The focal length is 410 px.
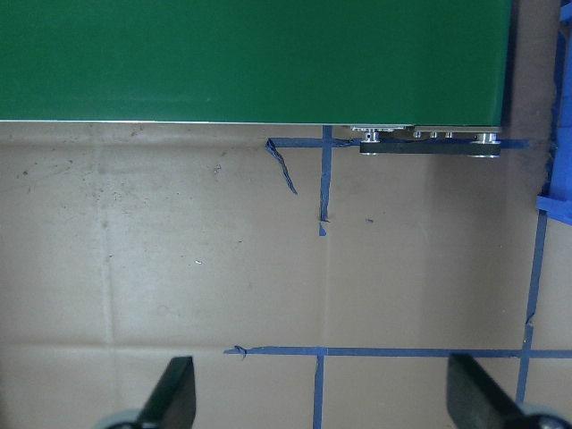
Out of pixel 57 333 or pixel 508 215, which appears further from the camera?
pixel 57 333

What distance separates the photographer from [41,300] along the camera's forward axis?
18.82 inches

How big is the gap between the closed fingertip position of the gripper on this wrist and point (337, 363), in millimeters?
349

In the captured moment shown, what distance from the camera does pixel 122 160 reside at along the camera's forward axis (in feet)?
1.47

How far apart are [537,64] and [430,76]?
148mm

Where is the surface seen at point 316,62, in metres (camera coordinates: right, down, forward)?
(0.022, -0.132, 0.363)

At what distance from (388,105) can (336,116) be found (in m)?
0.05

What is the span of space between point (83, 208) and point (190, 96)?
194 mm

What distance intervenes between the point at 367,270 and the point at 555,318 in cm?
22.4

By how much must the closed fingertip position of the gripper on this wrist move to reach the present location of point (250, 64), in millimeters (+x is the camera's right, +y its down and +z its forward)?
(-47, -190, 204)

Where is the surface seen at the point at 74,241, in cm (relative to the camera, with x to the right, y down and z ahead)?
(-24.4, 3.4, 46.5)

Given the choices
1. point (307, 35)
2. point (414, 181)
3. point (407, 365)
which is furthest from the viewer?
point (407, 365)

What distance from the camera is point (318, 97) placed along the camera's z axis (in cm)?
36.7

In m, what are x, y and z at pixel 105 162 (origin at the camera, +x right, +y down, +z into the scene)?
(-0.202, -0.054, 0.448)

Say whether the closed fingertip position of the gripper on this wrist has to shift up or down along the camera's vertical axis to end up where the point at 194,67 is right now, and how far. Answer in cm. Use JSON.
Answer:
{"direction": "up", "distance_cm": 18.8}

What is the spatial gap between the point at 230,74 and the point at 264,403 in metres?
0.38

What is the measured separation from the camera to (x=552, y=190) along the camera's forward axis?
17.14 inches

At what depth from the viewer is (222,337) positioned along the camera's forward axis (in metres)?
0.48

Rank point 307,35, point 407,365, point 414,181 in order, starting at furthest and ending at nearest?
point 407,365 > point 414,181 > point 307,35

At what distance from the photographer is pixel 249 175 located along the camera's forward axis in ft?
1.47

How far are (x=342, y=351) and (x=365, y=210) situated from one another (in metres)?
0.17

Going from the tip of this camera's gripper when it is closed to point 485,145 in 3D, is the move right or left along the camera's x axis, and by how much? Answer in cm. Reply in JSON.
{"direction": "right", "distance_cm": 16.2}

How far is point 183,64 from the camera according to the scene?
0.36 metres

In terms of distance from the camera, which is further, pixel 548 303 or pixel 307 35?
pixel 548 303

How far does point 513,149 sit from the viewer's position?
43.9 cm

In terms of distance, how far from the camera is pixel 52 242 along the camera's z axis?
46.5 centimetres

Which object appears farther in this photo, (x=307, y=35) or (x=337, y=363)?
(x=337, y=363)
